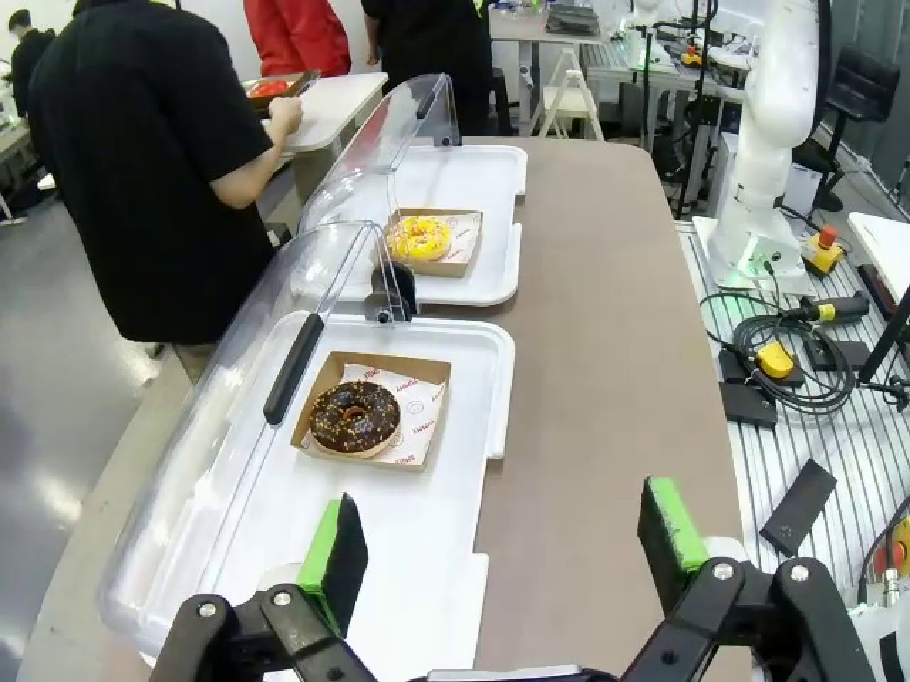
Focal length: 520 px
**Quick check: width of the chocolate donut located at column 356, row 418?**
~9.0 centimetres.

